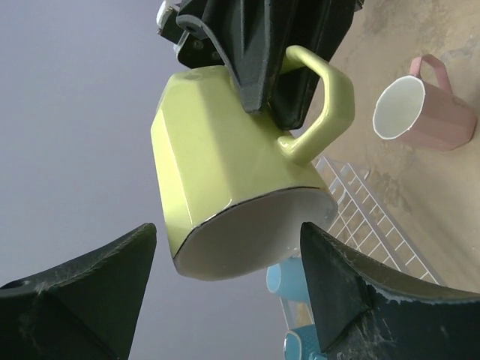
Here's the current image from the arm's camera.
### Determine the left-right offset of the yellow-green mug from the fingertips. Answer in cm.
0.7 cm to the right

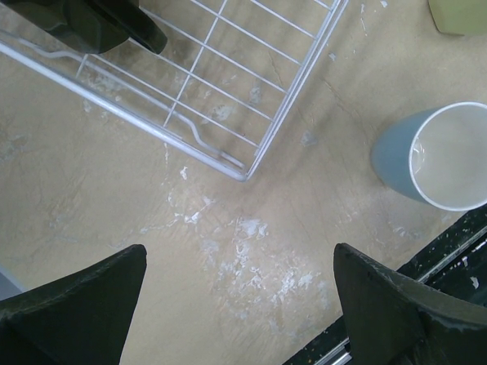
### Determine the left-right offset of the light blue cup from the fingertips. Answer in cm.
19.6 cm to the right

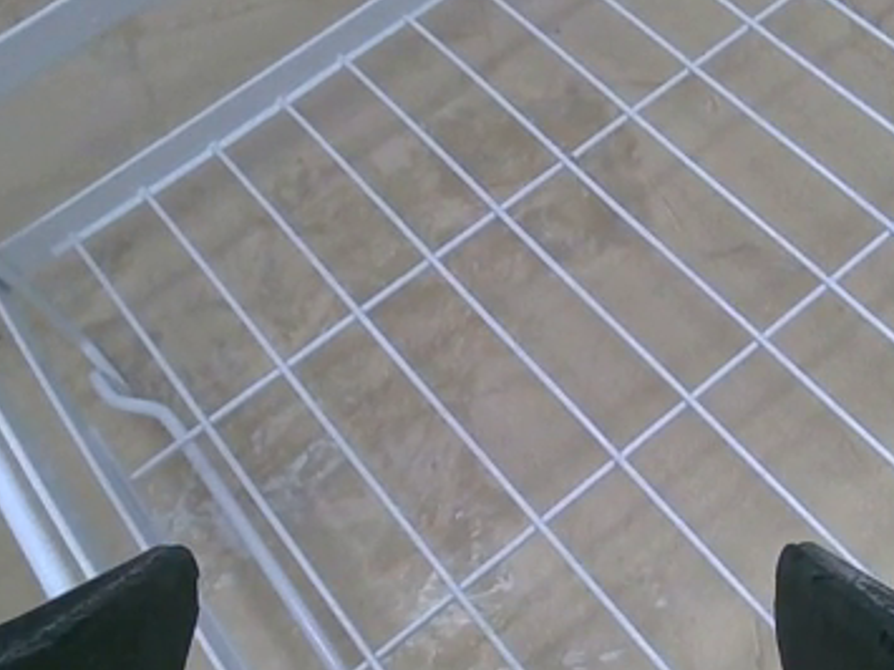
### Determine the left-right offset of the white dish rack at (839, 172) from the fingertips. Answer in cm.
11.6 cm to the right

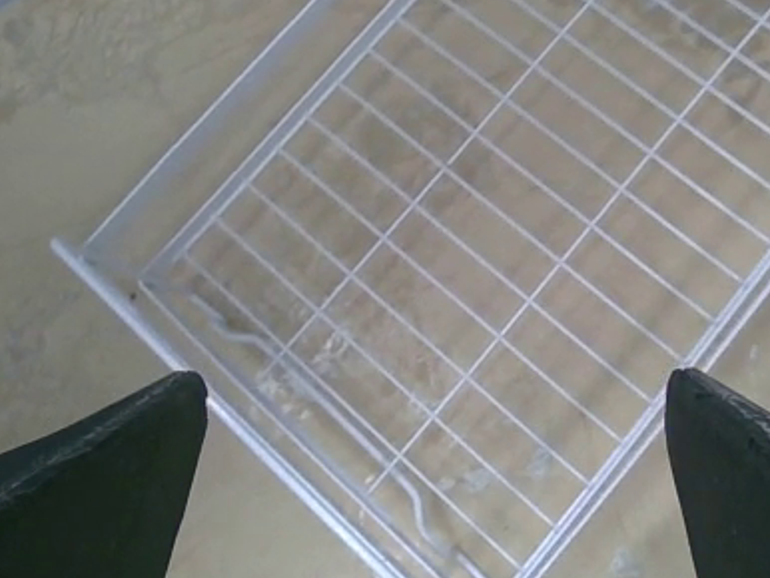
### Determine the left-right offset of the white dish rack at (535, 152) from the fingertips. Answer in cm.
4.7 cm to the right

